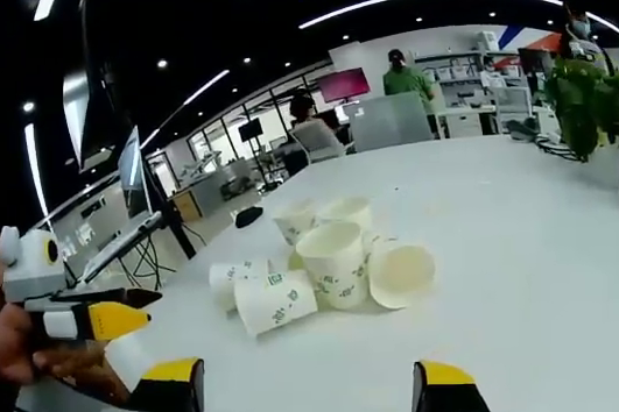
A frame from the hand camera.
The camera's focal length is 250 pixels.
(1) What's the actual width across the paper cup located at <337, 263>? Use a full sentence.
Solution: For the paper cup located at <337, 263>, the width is 6 cm.
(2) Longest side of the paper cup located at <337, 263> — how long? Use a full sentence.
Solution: In the real world, the longest dimension of the paper cup located at <337, 263> is about 10 cm.
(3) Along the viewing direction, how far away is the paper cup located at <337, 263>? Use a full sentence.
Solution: By my estimate, the paper cup located at <337, 263> is 24 cm from the camera.
